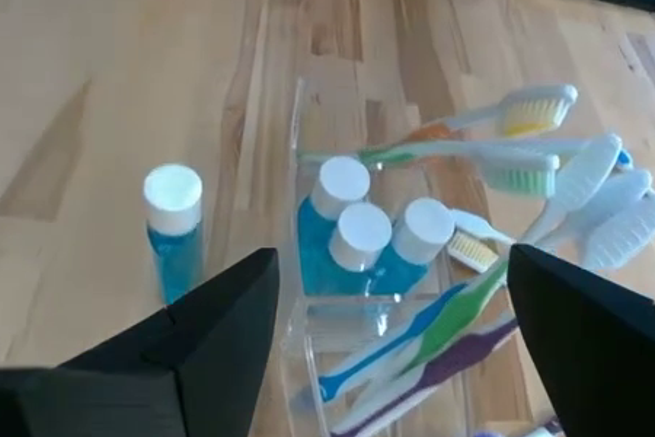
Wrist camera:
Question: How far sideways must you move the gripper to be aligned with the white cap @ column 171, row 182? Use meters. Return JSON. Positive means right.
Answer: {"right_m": -0.085}

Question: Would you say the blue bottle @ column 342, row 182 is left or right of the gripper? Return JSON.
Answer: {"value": "left"}

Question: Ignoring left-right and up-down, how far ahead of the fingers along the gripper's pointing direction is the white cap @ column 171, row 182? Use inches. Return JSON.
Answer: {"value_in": 3.1}

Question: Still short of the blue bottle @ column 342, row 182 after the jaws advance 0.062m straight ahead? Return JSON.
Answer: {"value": true}

